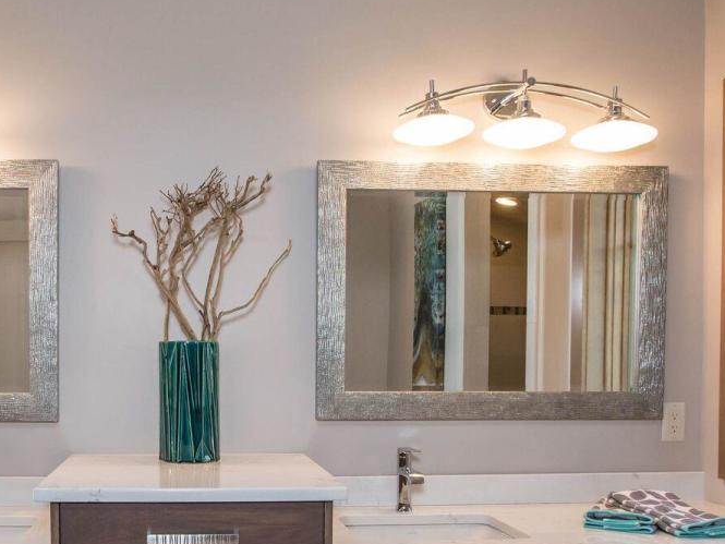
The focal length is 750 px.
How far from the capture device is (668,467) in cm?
248

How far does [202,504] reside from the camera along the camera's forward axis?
1544mm

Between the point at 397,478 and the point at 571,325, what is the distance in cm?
68

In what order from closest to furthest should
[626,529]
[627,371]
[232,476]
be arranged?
[232,476] → [626,529] → [627,371]

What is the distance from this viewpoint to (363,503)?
2197mm

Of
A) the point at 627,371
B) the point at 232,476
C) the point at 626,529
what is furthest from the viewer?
the point at 627,371

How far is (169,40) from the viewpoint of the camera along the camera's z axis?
223 centimetres

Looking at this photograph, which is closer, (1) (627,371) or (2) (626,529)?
(2) (626,529)

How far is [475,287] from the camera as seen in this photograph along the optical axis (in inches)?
92.1

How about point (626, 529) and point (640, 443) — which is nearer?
point (626, 529)

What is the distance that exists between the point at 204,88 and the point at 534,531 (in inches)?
59.3

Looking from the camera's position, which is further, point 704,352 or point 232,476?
point 704,352

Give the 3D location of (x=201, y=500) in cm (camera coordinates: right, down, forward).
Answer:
(-34, 49, 154)

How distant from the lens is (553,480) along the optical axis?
2368 millimetres

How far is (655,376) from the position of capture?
2472 mm

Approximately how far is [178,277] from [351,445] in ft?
2.32

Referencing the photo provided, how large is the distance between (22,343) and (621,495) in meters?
1.70

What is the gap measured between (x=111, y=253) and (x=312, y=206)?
0.60 meters

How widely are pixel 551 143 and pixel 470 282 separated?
48 centimetres

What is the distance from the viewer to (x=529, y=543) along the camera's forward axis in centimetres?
182

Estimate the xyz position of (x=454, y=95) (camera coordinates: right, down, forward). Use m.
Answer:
(0.23, -0.48, 2.33)

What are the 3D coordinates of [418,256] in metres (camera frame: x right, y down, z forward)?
(0.14, -0.03, 2.31)

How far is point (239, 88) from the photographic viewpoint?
2259mm
